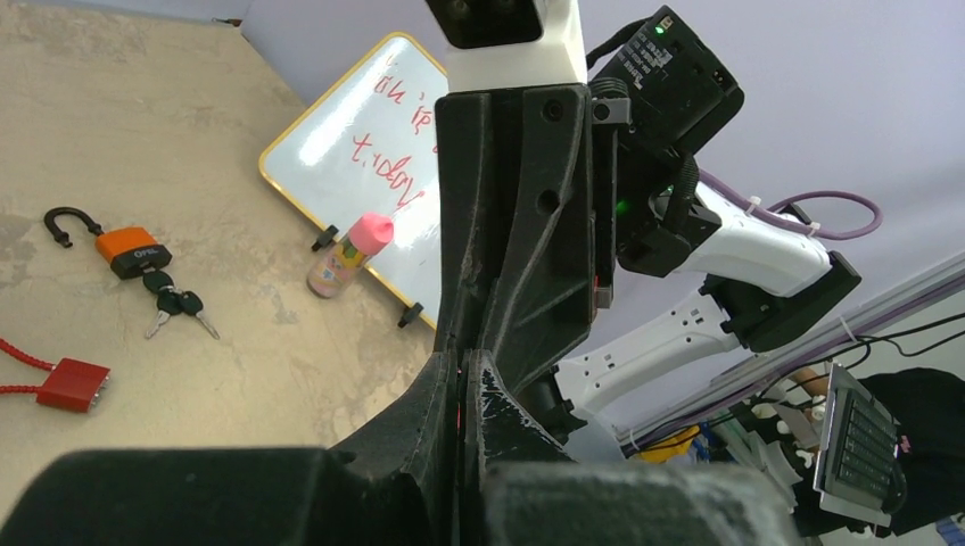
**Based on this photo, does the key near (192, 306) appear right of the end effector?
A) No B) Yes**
A

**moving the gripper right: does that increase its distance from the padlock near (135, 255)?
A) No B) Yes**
B

